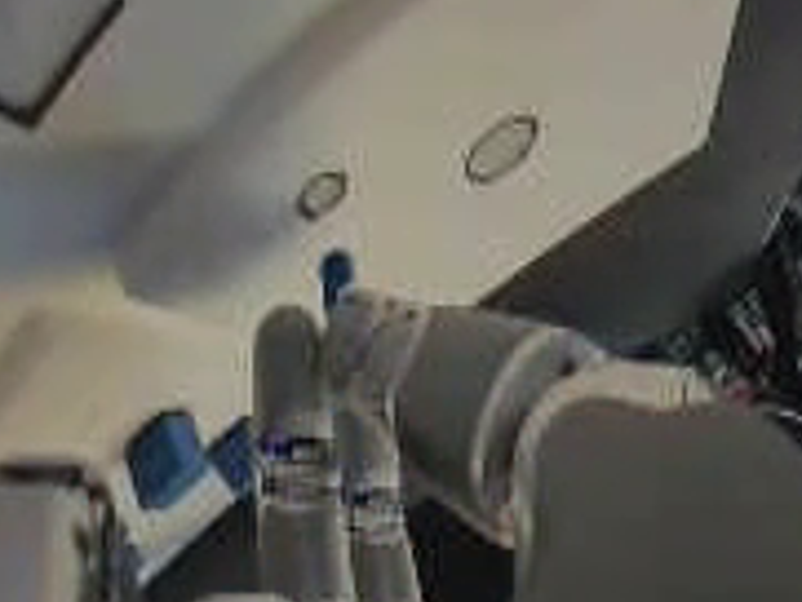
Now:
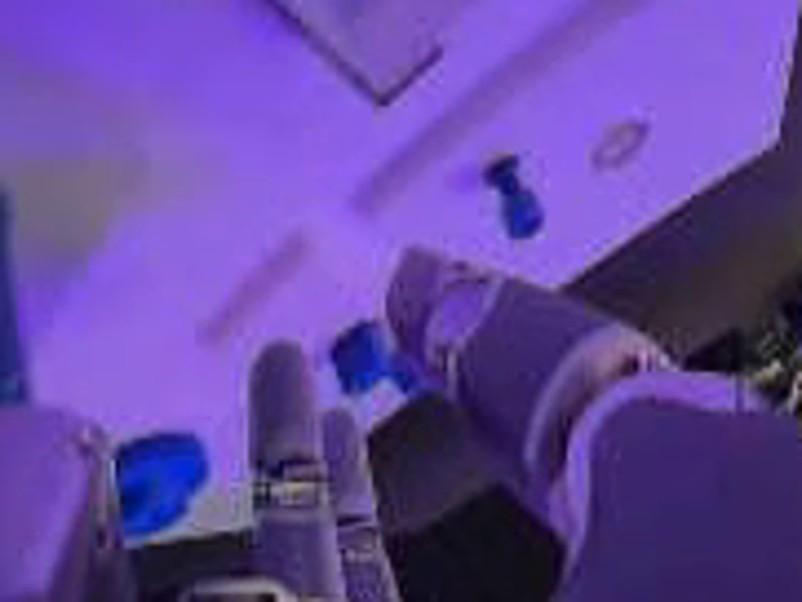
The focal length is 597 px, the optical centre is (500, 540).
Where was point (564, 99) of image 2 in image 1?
[418, 84]
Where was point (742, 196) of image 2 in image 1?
[661, 207]
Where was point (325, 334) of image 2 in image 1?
[122, 427]
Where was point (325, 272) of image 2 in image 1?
[97, 356]
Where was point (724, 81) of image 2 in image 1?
[648, 62]
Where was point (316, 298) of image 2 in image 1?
[95, 389]
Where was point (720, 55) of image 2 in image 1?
[644, 24]
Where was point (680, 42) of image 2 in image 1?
[590, 0]
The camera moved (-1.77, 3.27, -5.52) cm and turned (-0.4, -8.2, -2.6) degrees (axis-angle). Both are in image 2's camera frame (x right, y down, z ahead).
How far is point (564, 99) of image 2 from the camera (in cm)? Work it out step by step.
Same point in image 1: (418, 84)
Lens distortion: too large to triangulate
Depth by eye ≈ 16.6 cm
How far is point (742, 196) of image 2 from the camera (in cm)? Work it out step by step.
Same point in image 1: (661, 207)
Lens distortion: too large to triangulate
Depth by eye ≈ 31.8 cm
